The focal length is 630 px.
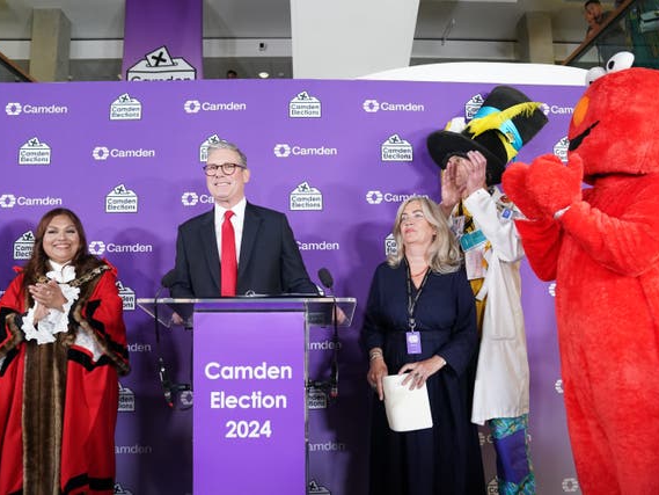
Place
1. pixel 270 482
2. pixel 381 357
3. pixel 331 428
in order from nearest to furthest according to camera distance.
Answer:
pixel 270 482, pixel 381 357, pixel 331 428

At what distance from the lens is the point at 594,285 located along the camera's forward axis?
6.80 ft

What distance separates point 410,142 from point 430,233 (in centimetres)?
111

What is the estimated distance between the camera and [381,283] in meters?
3.07

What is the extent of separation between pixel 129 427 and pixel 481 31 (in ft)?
26.8

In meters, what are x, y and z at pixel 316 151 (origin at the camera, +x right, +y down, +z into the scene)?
(-0.08, -0.61, 4.00)

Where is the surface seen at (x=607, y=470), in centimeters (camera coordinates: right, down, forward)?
(90, 72, 202)

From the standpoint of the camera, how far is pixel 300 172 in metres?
3.97

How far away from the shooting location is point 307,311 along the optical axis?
2.25 meters

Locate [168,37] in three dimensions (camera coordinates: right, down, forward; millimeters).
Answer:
(-1880, -2449, 7374)

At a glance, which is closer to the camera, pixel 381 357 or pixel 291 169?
pixel 381 357

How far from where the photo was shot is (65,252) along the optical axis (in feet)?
10.9

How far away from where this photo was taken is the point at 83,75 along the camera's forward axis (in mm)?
9929

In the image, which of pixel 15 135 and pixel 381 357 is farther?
pixel 15 135

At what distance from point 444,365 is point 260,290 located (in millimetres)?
984

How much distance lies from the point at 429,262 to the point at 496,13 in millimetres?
7330

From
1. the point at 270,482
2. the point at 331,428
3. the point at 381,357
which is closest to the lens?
the point at 270,482

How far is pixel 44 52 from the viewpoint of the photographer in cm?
898

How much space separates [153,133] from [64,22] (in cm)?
626

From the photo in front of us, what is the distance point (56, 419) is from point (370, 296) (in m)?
1.62

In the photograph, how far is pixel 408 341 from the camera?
287cm

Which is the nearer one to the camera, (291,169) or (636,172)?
(636,172)

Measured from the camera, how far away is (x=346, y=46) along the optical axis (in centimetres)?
561
